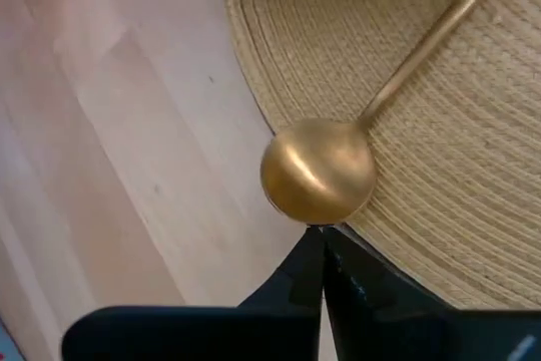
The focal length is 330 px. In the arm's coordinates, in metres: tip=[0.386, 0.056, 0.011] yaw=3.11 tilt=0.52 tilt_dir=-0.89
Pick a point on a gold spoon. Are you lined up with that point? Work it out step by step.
Gold spoon: at (319, 172)
Where the gripper would land: (331, 234)
Offset right in the picture ≈ 0.001 m
Offset up in the picture ≈ 0.022 m
Picture right, in the arm's axes = (cos(yaw), sin(yaw)) = (cos(3.11), sin(3.11)) = (-1.000, 0.032)
Picture up, in the arm's axes = (-sin(yaw), cos(yaw)) = (-0.032, -1.000)
Move = offset right * picture right + offset up * picture up = 0.001 * (-1.000, 0.032) + 0.022 * (-0.032, -1.000) = (-0.002, -0.022) m
Goal = tip + move = (0.386, 0.056) + (-0.002, -0.022) = (0.384, 0.034) m
Distance to move = sqrt((-0.002)^2 + (-0.022)^2) = 0.022 m
Lined up (within 0.02 m)? 0.022 >= 0.02, so no
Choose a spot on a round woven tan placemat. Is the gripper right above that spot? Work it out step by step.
Round woven tan placemat: at (487, 171)
Where the gripper would land: (331, 234)
Offset right in the picture ≈ 0.053 m
Offset up in the picture ≈ 0.023 m
Picture right, in the arm's axes = (cos(yaw), sin(yaw)) = (cos(3.11), sin(3.11)) = (-1.000, 0.032)
Picture up, in the arm's axes = (-sin(yaw), cos(yaw)) = (-0.032, -1.000)
Move = offset right * picture right + offset up * picture up = 0.053 * (-1.000, 0.032) + 0.023 * (-0.032, -1.000) = (-0.054, -0.021) m
Goal = tip + move = (0.386, 0.056) + (-0.054, -0.021) = (0.332, 0.035) m
Distance to move = sqrt((-0.054)^2 + (-0.021)^2) = 0.058 m
Lined up (within 0.02 m)? 0.058 >= 0.02, so no
